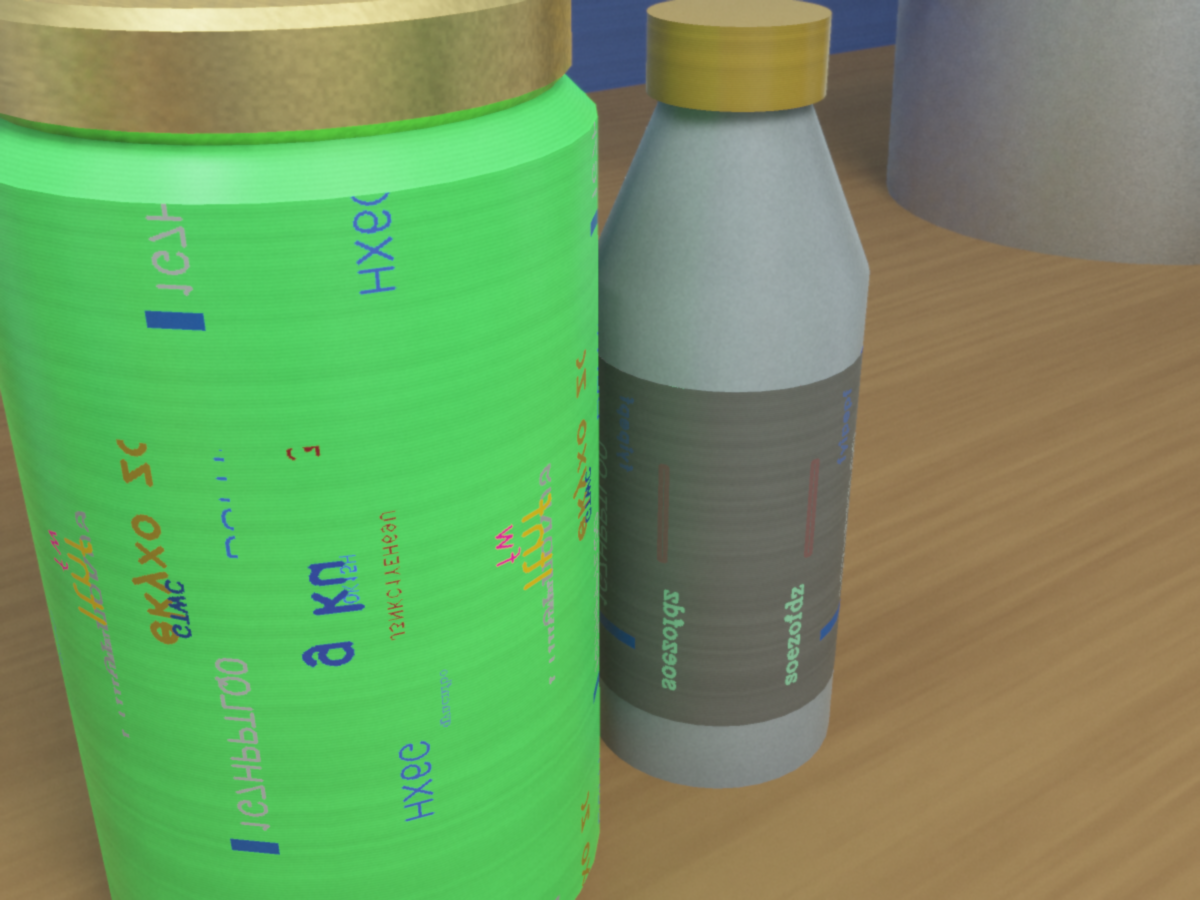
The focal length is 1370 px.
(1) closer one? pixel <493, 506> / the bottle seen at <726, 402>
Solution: pixel <493, 506>
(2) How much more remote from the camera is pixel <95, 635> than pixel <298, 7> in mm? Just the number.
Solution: 39
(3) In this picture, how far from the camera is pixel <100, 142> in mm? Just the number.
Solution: 156
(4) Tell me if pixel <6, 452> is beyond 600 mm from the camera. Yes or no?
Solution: no
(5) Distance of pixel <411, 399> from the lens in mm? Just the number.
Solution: 168
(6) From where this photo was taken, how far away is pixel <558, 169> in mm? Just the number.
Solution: 174
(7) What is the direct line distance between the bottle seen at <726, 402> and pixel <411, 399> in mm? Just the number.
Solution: 75
